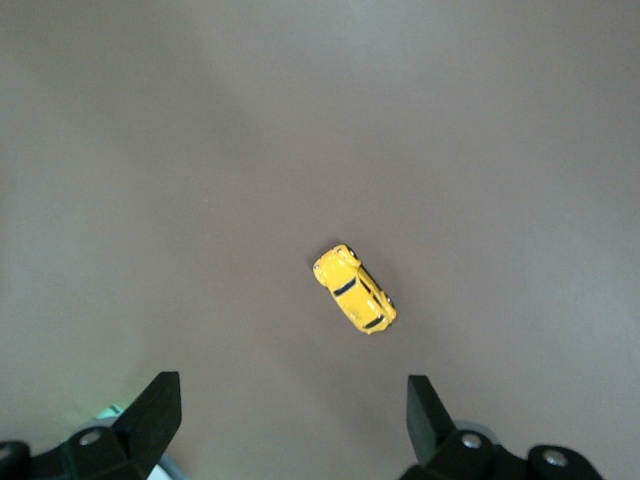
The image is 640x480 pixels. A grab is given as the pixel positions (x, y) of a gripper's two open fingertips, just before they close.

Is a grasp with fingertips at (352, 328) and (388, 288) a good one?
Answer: Yes

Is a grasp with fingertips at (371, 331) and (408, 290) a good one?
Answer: No

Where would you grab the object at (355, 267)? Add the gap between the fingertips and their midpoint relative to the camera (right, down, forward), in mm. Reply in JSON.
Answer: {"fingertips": [[329, 311], [381, 261]], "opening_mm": 83, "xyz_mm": [35, 50, 425]}

